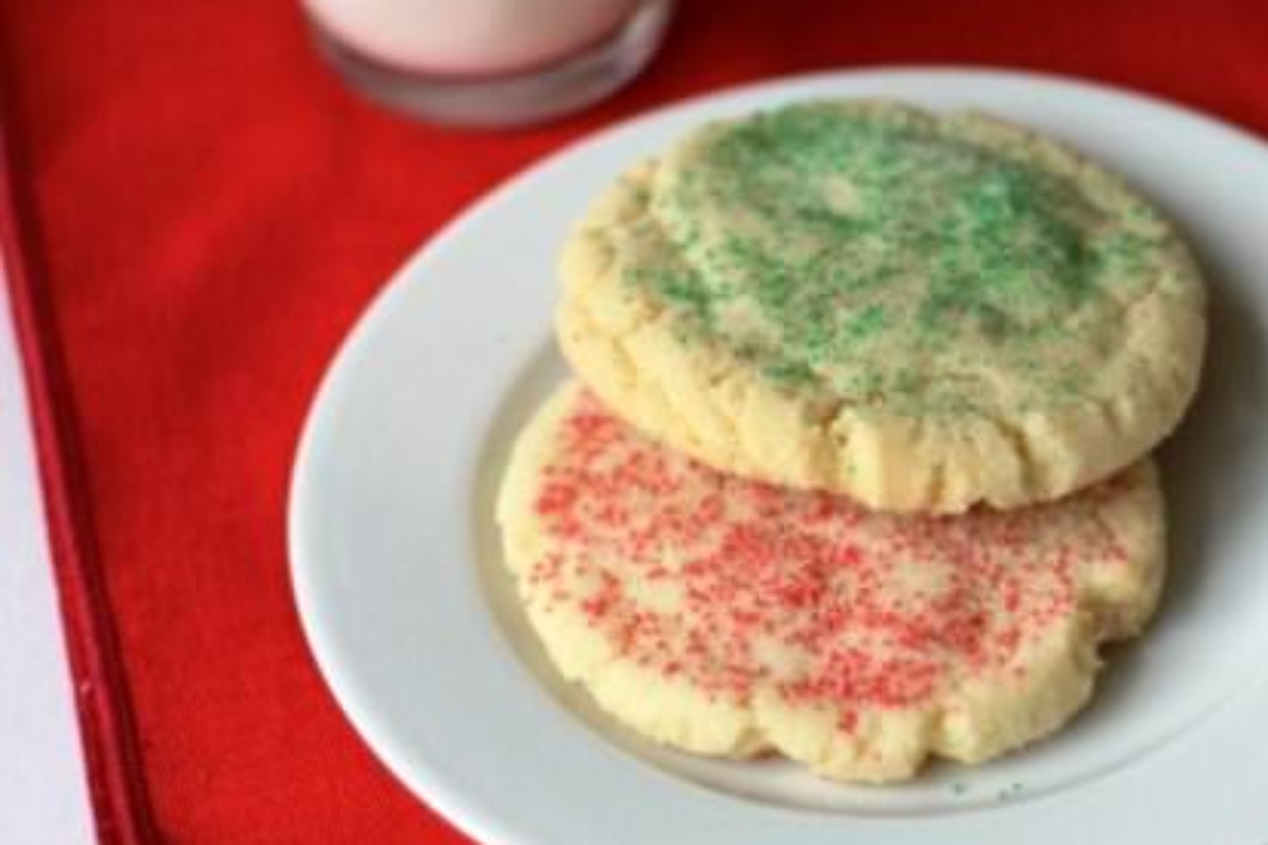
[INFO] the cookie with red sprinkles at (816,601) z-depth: 23.2 inches.
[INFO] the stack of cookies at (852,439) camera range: 23.1 inches.
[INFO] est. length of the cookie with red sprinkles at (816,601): 3.1 inches.
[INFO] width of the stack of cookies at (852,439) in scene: 3.4 inches.
